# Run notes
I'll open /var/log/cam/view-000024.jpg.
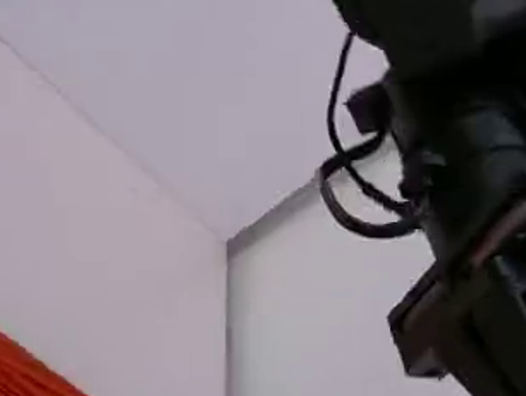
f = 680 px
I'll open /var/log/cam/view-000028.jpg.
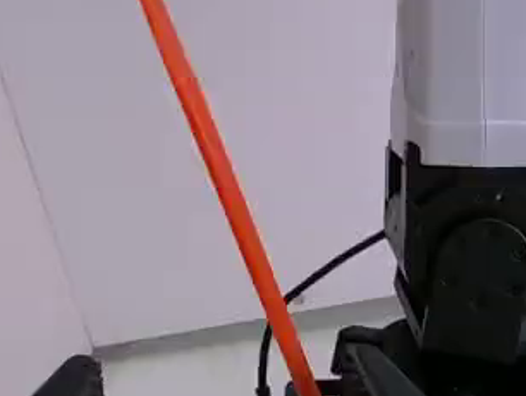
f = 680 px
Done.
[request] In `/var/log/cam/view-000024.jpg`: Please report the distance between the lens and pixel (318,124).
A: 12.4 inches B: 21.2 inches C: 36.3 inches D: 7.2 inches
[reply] C: 36.3 inches
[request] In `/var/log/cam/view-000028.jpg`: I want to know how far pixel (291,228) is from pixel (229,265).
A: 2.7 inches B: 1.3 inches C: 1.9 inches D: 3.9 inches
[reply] D: 3.9 inches
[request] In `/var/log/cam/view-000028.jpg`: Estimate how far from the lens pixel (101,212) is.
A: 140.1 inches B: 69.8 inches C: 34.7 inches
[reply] C: 34.7 inches
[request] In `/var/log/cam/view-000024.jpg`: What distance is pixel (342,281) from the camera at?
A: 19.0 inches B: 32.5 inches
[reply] B: 32.5 inches
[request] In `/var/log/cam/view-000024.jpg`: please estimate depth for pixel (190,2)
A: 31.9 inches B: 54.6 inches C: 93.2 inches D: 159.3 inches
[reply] A: 31.9 inches
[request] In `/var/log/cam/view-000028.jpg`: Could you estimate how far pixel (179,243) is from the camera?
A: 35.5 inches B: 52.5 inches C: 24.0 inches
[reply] A: 35.5 inches
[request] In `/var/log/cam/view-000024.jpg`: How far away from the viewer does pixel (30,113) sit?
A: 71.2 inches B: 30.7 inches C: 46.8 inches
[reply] B: 30.7 inches
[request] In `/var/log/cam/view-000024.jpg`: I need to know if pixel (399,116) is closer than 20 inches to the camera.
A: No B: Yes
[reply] B: Yes
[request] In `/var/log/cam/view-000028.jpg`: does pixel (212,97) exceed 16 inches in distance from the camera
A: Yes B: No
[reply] A: Yes
